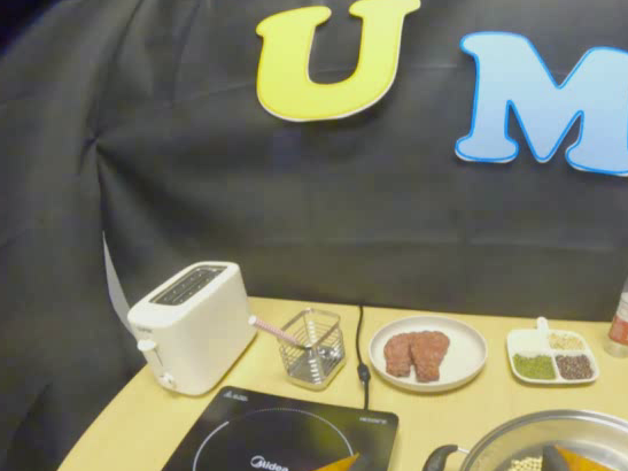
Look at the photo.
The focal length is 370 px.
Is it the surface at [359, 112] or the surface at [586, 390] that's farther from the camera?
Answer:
surface at [359, 112]
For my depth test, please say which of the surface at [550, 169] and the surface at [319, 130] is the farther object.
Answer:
surface at [319, 130]
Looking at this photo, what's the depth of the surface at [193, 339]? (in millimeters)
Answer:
584
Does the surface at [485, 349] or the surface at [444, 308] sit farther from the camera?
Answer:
surface at [444, 308]
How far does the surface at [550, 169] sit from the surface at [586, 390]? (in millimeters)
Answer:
465
